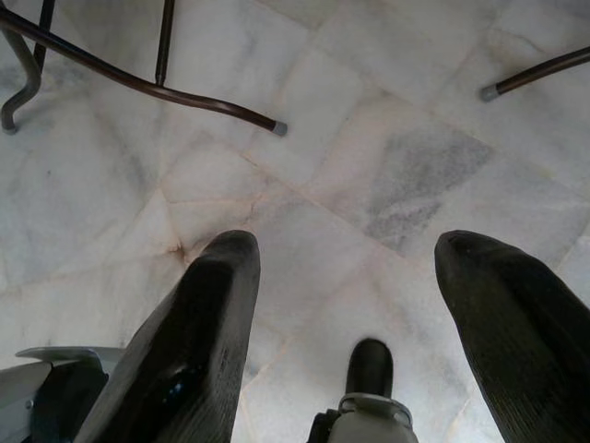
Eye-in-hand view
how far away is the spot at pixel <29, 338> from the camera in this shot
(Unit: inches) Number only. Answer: 29.5
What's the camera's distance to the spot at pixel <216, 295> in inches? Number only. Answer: 2.6
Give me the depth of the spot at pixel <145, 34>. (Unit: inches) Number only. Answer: 33.5
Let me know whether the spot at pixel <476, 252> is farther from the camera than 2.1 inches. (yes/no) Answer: Yes.
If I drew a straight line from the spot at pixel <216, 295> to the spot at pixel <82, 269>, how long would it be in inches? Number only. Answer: 32.2
